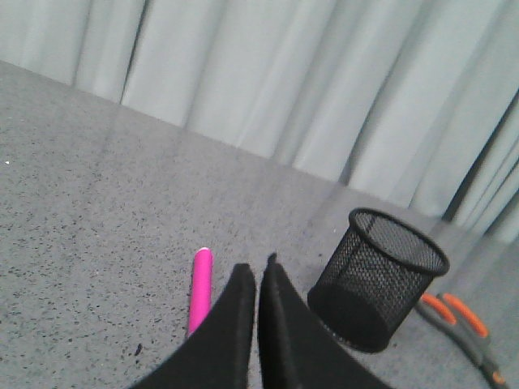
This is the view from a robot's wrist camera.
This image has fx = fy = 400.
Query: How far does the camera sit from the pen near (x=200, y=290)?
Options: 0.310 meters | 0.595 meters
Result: 0.310 meters
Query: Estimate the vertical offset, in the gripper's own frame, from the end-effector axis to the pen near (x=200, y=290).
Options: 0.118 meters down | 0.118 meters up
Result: 0.118 meters down
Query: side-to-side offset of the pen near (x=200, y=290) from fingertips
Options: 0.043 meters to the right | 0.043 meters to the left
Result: 0.043 meters to the left
